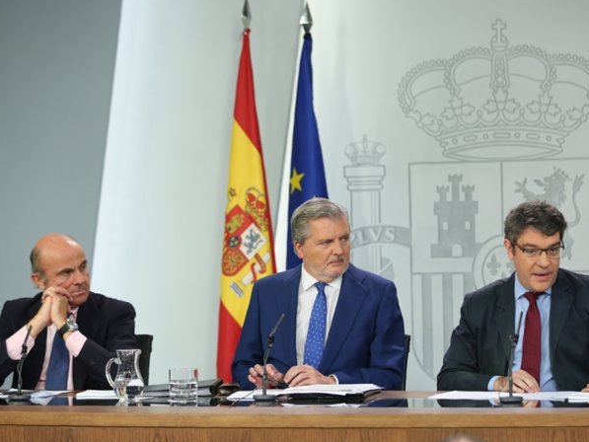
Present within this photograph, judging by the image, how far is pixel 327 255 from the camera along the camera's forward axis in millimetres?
6392

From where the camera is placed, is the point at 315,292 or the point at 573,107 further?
the point at 573,107

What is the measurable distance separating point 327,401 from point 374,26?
4544 millimetres

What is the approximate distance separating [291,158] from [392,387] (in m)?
2.98

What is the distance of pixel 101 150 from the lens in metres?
9.09

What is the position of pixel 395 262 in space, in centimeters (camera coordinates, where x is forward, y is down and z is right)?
(910, 23, 56)

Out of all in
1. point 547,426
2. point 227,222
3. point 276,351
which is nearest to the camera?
point 547,426

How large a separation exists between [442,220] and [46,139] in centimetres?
223

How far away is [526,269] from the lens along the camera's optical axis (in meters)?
5.94

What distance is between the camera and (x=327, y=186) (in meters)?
9.10

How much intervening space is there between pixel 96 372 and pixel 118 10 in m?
3.50

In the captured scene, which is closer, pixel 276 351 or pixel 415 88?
pixel 276 351

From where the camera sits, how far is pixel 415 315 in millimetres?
9031

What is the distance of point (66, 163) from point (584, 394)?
14.8ft

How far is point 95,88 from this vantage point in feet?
30.0

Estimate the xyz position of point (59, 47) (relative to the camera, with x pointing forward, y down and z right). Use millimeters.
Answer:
(9121, -964, -1307)

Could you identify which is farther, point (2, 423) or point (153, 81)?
point (153, 81)

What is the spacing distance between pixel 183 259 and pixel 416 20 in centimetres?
191

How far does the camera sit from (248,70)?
8869 millimetres

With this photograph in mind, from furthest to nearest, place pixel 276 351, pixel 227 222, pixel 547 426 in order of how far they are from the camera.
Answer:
pixel 227 222, pixel 276 351, pixel 547 426

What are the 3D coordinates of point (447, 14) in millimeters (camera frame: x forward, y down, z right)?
(9197, -1161, 859)

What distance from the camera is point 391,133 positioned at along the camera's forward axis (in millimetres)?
9204

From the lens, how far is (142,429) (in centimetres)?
477
